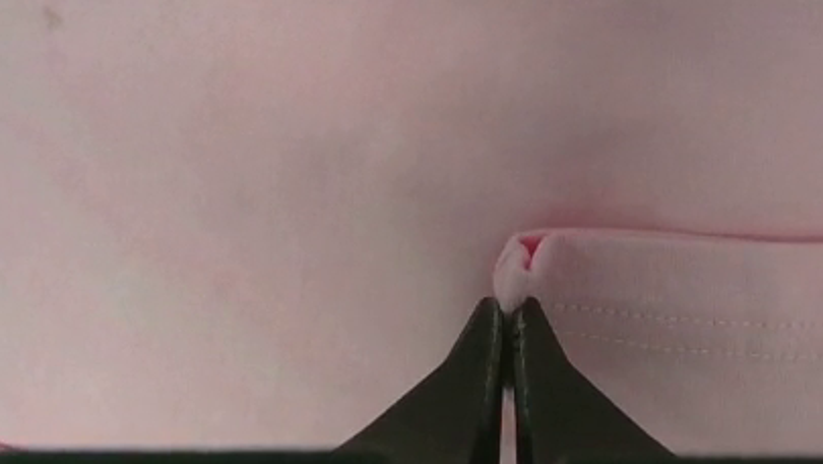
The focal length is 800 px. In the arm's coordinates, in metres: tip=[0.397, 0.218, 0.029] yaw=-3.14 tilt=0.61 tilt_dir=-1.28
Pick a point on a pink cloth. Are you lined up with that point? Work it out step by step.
Pink cloth: at (748, 29)
Where the gripper would land if lowered straight down: (520, 293)
Error right in the picture ~ 0.040 m
Error up in the picture ~ 0.052 m
Picture right, in the arm's axes = (cos(yaw), sin(yaw)) = (cos(-3.14), sin(-3.14)) = (-1.000, -0.002)
Picture up, in the arm's axes = (-sin(yaw), cos(yaw)) = (0.002, -1.000)
Move = error right * picture right + error up * picture up = 0.040 * (-1.000, -0.002) + 0.052 * (0.002, -1.000) = (-0.040, -0.052) m
Goal = tip + move = (0.397, 0.218) + (-0.040, -0.052) = (0.357, 0.166) m
Length of the move = sqrt((-0.040)**2 + (-0.052)**2) = 0.066 m
Lined up (within 0.02 m)? 0.066 >= 0.02, so no
